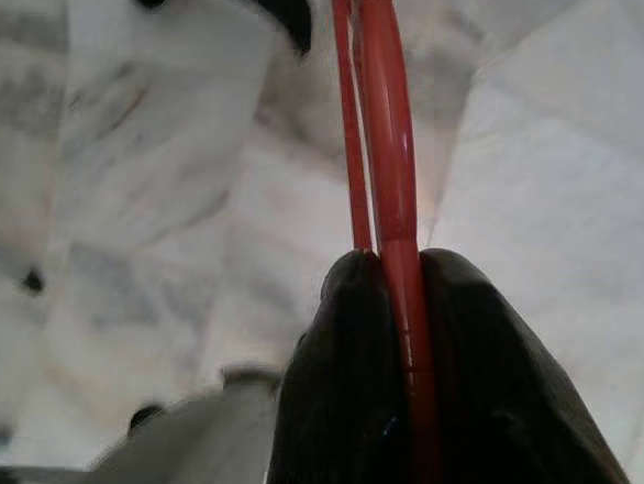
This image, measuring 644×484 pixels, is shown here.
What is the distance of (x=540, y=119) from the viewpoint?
63.2 centimetres

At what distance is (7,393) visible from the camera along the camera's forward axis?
0.745m

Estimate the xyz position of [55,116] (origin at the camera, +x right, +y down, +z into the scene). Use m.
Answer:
(-0.495, -0.233, 0.825)

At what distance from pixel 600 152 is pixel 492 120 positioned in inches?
6.07

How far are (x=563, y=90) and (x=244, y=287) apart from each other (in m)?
0.549

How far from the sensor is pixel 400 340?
0.069m

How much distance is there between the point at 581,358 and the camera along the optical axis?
23.44 inches

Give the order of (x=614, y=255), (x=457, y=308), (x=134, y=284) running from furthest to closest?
(x=134, y=284), (x=614, y=255), (x=457, y=308)

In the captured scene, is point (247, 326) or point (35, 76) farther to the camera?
point (35, 76)

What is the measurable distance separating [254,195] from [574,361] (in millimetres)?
512

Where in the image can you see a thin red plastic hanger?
(377,121)

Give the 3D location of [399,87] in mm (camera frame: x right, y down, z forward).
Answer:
(15, -29, 83)

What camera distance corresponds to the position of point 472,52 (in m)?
0.656

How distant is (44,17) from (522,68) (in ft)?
2.863

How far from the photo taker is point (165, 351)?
0.685 meters

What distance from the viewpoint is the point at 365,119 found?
0.280 feet

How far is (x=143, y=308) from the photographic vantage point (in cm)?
70.0

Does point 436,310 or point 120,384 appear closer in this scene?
point 436,310
